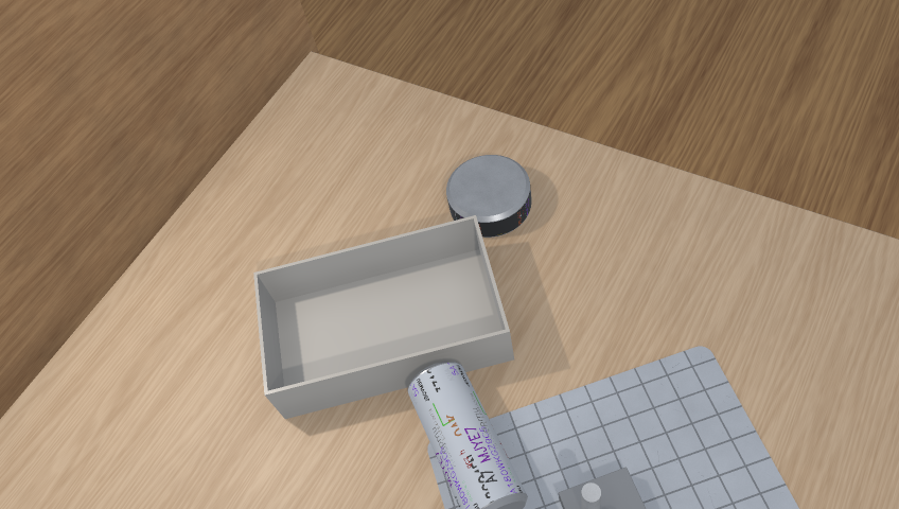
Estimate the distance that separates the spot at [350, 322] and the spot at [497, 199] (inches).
7.4
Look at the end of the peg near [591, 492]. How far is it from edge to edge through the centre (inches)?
0.6
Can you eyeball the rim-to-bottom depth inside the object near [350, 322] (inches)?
2.1
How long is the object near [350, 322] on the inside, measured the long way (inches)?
8.3
